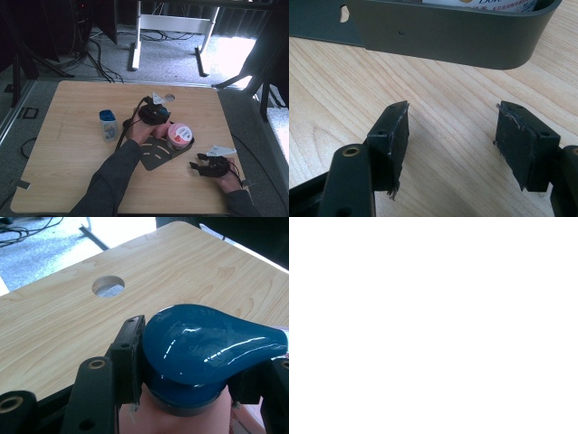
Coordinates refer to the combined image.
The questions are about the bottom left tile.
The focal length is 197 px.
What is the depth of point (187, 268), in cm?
33.4
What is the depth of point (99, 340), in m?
0.24
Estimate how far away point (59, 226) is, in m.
1.64
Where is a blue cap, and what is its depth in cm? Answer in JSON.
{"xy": [202, 348], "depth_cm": 7.5}
